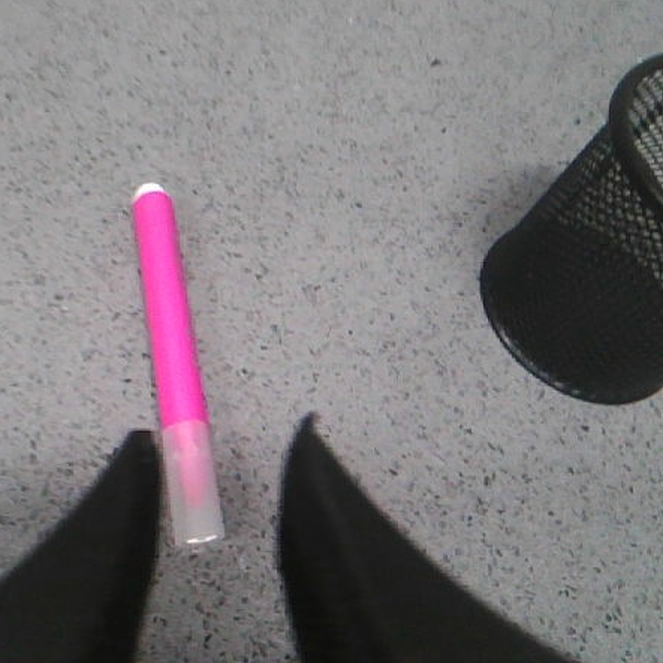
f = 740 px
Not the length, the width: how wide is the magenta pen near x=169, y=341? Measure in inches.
0.6 in.
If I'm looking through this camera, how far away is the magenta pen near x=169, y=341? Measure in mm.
251 mm.
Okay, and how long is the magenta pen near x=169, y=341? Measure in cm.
13.2 cm.
